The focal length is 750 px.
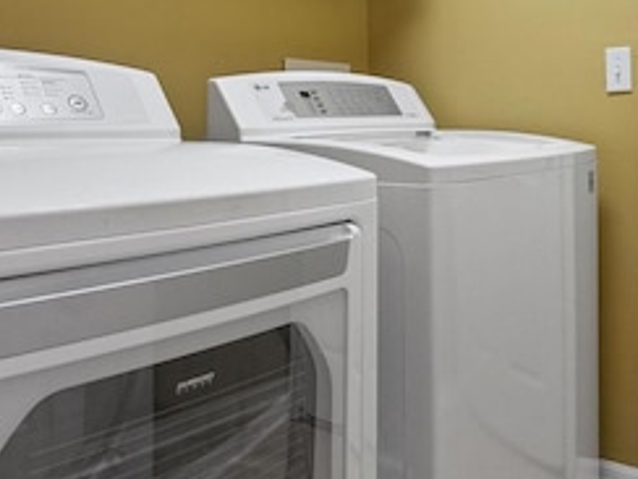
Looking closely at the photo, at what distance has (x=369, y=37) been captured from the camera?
2423 mm

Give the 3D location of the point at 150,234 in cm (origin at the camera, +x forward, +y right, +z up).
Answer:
(90, -17, 1)

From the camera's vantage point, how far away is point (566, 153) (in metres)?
1.66

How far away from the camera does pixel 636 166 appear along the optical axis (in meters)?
1.85

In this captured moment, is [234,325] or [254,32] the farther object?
[254,32]

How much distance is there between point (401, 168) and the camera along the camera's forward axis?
1395 mm

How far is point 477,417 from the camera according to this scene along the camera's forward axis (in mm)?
1492

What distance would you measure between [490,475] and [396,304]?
0.40m

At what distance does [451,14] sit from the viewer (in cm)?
218

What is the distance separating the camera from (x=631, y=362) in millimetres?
1936

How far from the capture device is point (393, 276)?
144 centimetres

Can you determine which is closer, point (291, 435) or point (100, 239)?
point (100, 239)

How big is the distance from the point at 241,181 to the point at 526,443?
0.95 m

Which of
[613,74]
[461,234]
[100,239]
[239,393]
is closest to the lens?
[100,239]

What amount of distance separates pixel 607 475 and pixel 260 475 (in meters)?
1.25

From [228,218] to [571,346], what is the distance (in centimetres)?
108

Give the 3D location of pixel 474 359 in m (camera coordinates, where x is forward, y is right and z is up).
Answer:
(1.47, 0.30, -0.23)

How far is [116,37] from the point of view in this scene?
1840mm

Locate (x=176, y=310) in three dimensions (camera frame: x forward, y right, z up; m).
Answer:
(0.93, -0.15, -0.07)

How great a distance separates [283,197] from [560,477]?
3.62 ft

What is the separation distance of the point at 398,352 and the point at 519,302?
0.96ft

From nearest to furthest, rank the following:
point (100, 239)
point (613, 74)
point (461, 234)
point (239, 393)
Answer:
1. point (100, 239)
2. point (239, 393)
3. point (461, 234)
4. point (613, 74)

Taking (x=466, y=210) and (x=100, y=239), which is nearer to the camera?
(x=100, y=239)
